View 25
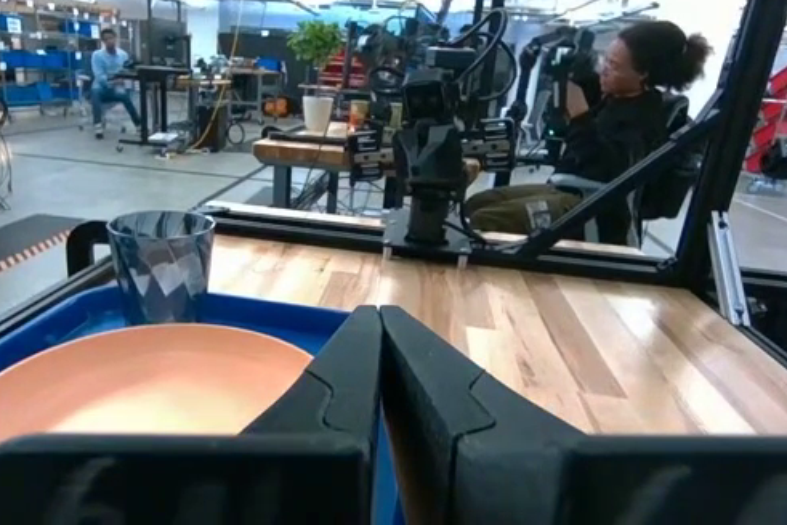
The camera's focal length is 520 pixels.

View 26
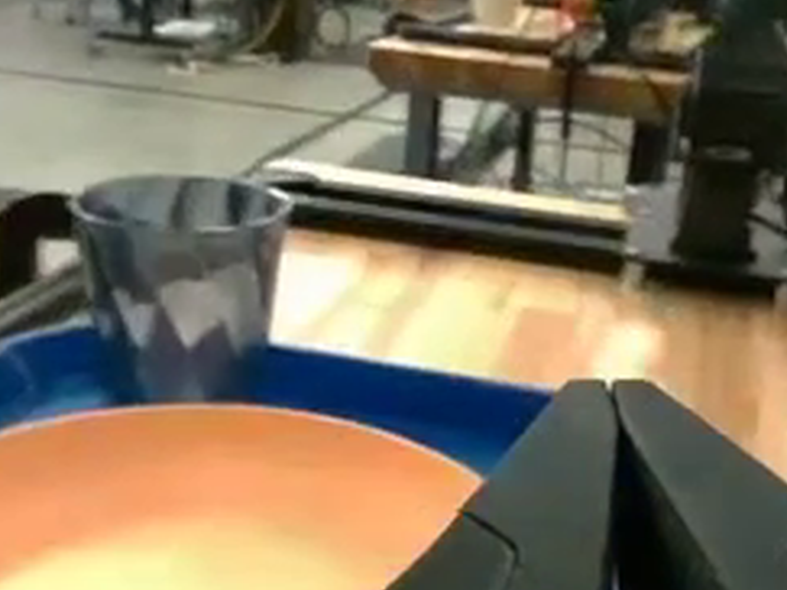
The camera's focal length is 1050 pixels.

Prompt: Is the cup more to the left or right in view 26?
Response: Left

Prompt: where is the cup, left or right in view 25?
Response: Left

